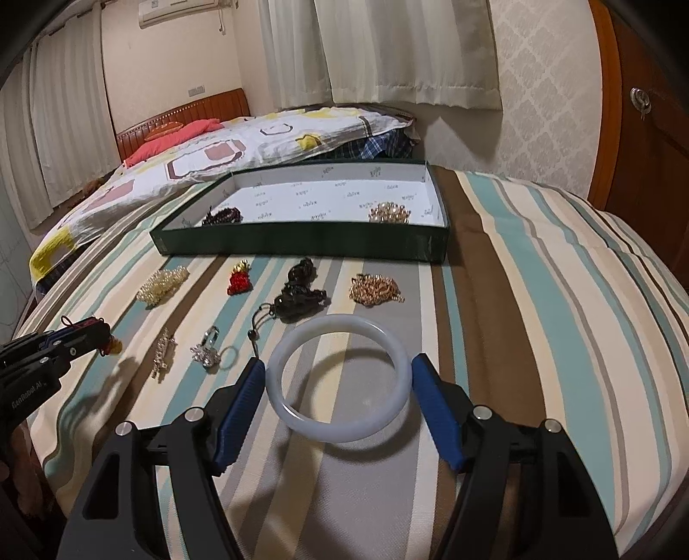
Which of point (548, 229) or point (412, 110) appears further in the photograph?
point (412, 110)

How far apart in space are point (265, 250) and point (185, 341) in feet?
0.370

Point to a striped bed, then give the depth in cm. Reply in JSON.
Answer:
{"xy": [538, 327], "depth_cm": 14.6}

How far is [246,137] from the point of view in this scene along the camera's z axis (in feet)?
2.501

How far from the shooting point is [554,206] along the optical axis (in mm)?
284

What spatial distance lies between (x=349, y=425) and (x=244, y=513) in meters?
0.071

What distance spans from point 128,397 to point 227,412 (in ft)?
0.442

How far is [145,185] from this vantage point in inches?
22.42

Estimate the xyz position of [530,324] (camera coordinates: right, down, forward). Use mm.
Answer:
(137, 21, 149)

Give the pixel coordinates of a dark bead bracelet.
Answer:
(221, 215)

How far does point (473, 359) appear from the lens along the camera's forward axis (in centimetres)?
14.0

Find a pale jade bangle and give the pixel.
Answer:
(338, 379)

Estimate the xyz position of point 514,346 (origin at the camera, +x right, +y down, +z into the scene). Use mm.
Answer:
(115, 33, 140)

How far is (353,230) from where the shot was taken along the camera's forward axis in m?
0.205

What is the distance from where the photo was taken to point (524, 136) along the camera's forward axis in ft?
1.786

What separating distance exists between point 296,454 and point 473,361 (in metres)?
0.112

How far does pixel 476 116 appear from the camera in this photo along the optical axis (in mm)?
640

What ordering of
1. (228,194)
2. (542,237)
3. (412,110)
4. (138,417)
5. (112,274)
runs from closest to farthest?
(138,417)
(542,237)
(112,274)
(228,194)
(412,110)

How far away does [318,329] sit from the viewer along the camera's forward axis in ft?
0.452

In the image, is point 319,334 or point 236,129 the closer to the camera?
point 319,334

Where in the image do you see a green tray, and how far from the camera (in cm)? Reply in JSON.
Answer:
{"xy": [302, 245], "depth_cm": 22.7}
